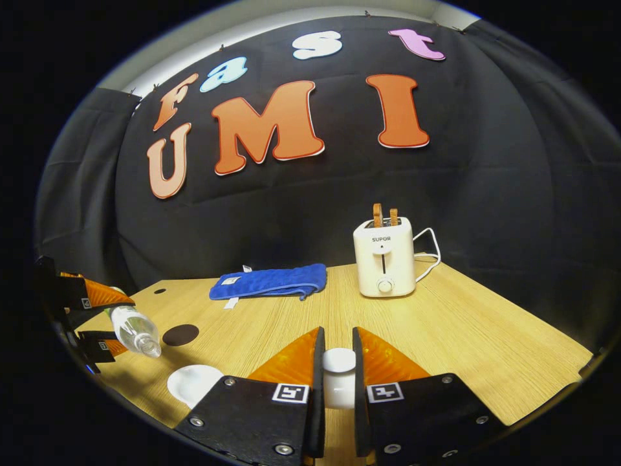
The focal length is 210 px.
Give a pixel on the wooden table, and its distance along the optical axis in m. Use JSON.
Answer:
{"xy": [469, 336], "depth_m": 0.187}

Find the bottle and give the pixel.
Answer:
[136,331]

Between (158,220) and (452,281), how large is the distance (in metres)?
1.033

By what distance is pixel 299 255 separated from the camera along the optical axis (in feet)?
2.139

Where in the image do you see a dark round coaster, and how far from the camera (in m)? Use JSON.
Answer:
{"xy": [181, 334], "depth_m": 0.330}

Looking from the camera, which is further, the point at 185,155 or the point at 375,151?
the point at 185,155

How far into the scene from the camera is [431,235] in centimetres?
54.8

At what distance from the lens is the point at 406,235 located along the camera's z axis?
1.128ft

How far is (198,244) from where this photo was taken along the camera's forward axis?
697 millimetres

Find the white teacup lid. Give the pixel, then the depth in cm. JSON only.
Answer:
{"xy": [339, 364], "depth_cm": 9.7}

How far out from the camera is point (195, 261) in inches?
28.30

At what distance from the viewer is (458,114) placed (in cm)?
39.8

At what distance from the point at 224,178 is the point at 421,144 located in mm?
611

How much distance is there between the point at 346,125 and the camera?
1.673 ft

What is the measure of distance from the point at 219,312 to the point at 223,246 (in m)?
0.302

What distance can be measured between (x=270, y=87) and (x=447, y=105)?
1.837 ft

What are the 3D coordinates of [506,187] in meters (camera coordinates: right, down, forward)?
(0.531, -0.152, 0.362)

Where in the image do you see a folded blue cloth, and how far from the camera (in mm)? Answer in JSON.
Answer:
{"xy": [269, 283], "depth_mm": 525}

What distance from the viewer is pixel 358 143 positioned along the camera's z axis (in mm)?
520

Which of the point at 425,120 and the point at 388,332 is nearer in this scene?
the point at 388,332

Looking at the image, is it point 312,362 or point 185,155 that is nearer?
point 312,362

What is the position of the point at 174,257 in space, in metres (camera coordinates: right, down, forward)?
(-0.575, 0.108, 0.732)

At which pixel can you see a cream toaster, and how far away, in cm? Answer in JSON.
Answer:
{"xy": [384, 259], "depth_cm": 36.2}
